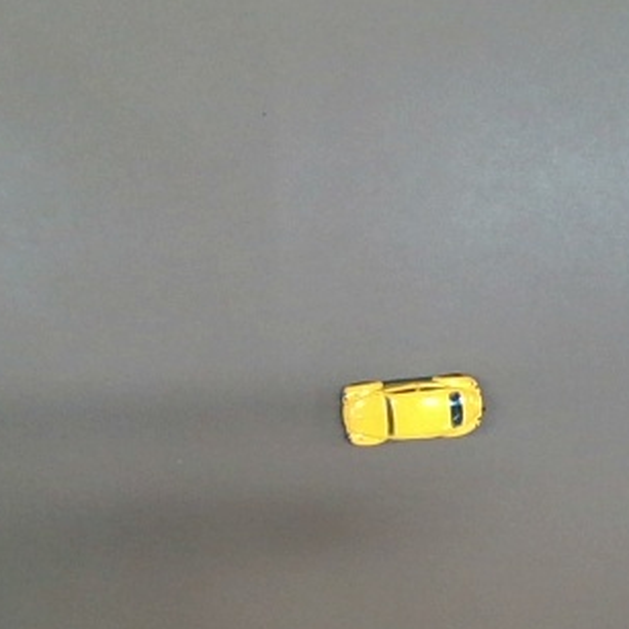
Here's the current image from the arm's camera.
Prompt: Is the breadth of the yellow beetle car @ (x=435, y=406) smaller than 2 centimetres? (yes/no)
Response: No.

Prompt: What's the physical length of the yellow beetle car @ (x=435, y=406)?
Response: I'd say 10.6 centimetres.

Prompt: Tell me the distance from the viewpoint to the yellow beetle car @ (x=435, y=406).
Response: That's 58.2 centimetres.

